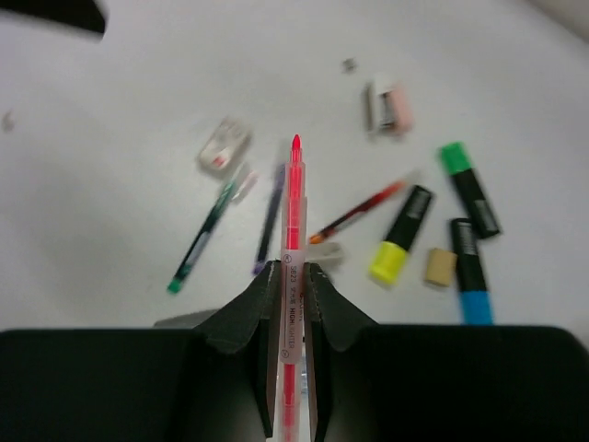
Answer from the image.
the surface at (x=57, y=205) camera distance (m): 0.327
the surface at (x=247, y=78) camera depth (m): 0.390
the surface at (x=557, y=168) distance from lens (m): 0.398
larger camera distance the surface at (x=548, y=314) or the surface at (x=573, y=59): surface at (x=573, y=59)
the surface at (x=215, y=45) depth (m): 0.400
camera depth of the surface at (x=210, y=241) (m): 0.332
